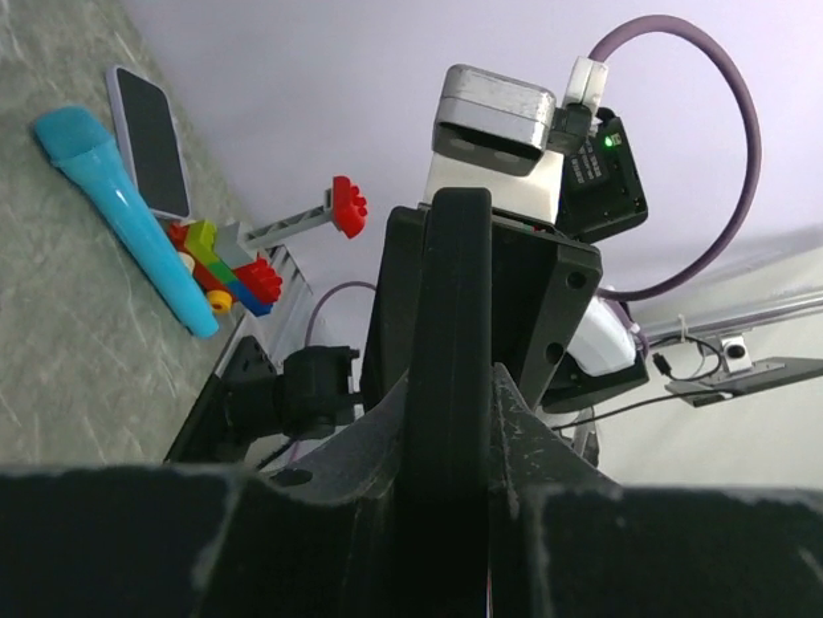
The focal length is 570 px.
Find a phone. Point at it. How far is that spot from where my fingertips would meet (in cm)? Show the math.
Where the fingertips would meet: pixel (462, 370), depth: about 14.9 cm
Phone: pixel (150, 153), depth: about 57.4 cm
Forward = object depth - fingertip depth = 57.4 - 14.9 = 42.5 cm
Right of the fingertips: about -33.4 cm
Down from the fingertips: about -16.9 cm
Straight-line distance = sqrt(forward^2 + right^2 + down^2) = sqrt(42.5^2 + (-33.4)^2 + (-16.9)^2) = 56.6 cm
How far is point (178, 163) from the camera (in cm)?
61.4
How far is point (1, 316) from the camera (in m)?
0.39
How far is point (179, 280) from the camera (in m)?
0.54
